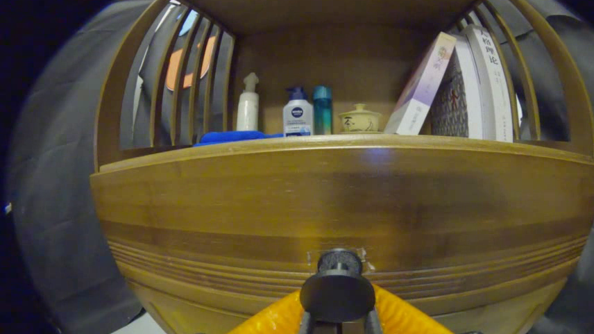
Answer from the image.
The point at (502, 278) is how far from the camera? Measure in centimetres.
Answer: Close to 8.9 cm.
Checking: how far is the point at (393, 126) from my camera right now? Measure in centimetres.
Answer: I'd say 31.8 cm.
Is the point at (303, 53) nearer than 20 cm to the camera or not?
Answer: no
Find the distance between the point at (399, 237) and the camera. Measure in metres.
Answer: Estimated at 0.109 m.
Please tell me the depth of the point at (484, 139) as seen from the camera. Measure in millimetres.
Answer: Around 249 mm.
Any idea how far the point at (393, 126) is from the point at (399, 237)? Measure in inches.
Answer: Somewhere around 10.1 in.
